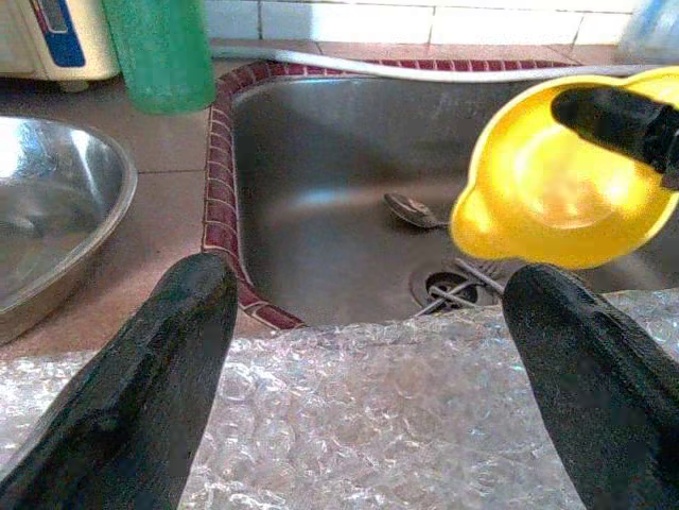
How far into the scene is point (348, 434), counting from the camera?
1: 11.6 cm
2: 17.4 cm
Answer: 1
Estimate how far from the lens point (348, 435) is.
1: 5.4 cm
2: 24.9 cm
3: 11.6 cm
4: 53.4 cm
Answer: 3
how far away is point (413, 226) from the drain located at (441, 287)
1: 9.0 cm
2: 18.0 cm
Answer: 1
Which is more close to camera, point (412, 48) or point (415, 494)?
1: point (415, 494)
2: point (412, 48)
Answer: 1
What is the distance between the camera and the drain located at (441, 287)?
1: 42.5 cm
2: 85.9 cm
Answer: 1
